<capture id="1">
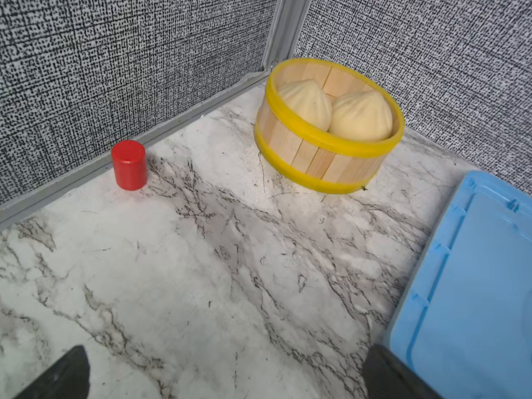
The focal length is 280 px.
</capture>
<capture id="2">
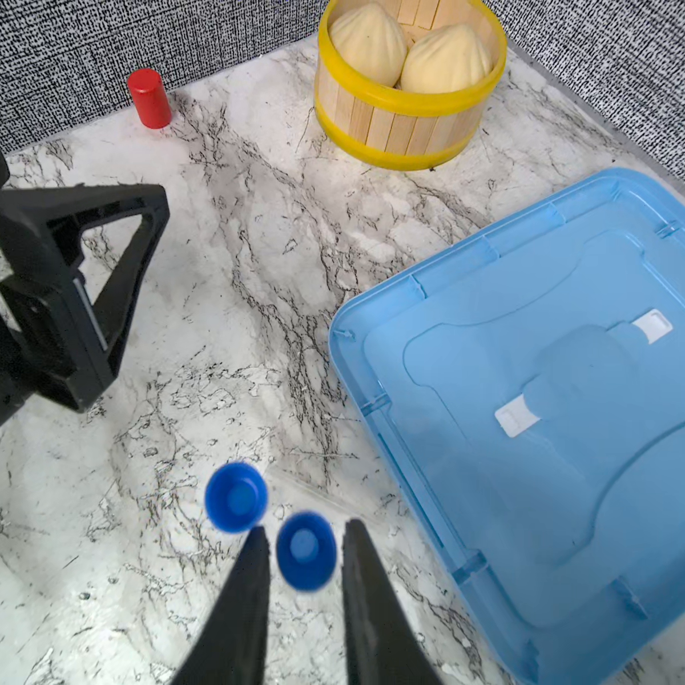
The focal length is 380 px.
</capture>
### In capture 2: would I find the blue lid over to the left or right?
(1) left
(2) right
2

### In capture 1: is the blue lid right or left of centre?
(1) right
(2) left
1

